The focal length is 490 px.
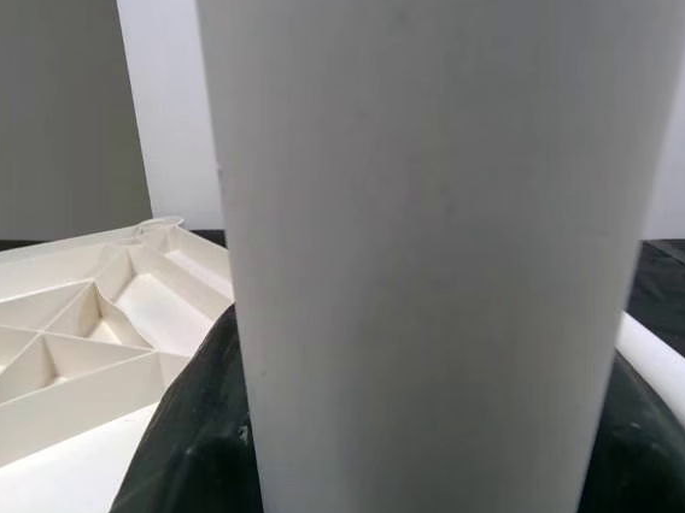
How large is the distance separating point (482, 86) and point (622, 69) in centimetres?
1.4

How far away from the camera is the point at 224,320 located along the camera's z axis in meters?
0.081

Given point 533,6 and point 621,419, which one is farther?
point 621,419

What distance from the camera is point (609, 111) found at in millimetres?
47

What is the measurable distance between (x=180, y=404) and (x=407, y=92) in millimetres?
48

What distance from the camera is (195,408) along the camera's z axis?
62 millimetres

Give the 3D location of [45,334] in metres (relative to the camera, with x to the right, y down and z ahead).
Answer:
(-0.195, 0.051, 0.321)

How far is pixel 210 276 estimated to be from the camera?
14.65 inches

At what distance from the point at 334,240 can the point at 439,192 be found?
12 millimetres

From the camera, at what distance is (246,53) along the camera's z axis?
0.160ft

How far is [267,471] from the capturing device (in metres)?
0.061

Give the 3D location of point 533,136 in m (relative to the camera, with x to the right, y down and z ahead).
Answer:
(0.018, -0.012, 0.046)

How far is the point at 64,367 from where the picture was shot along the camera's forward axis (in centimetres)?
30.6

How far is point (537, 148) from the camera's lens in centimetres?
4.7

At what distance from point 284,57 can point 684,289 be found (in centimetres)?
51.3

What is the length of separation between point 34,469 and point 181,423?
234mm

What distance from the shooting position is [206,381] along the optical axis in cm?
6.6

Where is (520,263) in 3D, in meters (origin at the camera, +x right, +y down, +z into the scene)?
(0.019, 0.001, 0.051)
